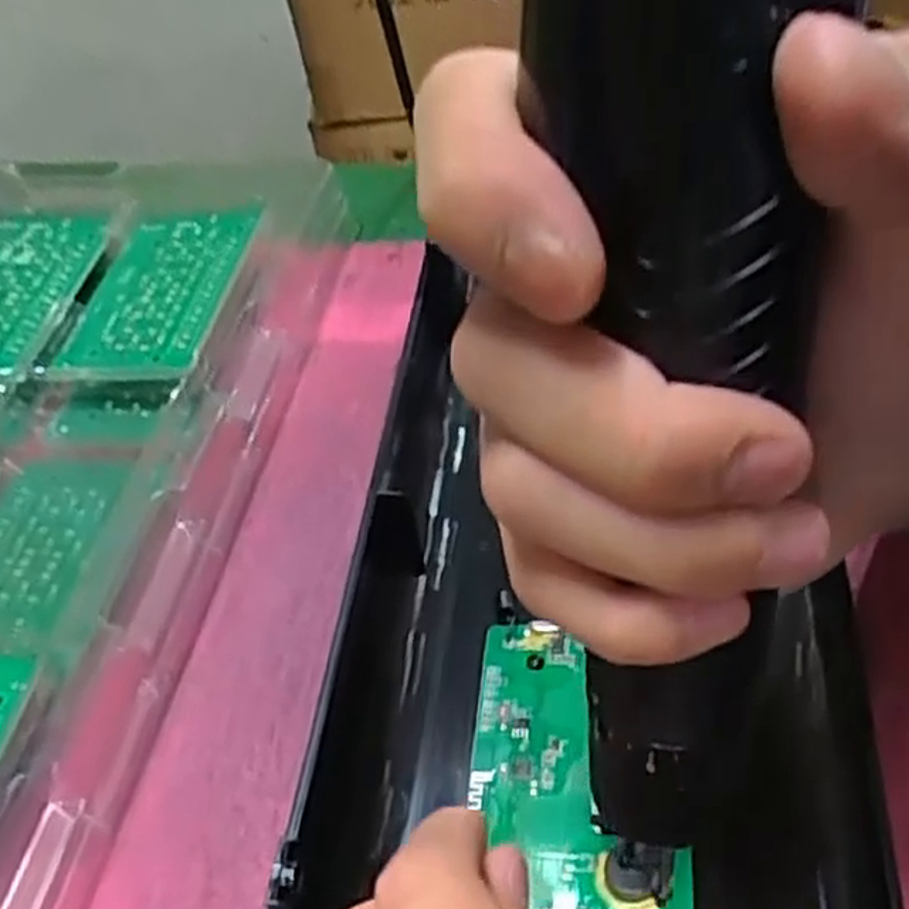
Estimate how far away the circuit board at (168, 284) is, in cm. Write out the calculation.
Edges: (51, 366), (258, 213)
Real size ≈ 10.7 cm
Size in pixels = sqrt((258 - 51)^2 + (366 - 213)^2) = 257 px
Focal length ≈ 980 px
Depth = focal length * real size / size in pixels = 980 * 10.7 / 257 = 40.8 cm
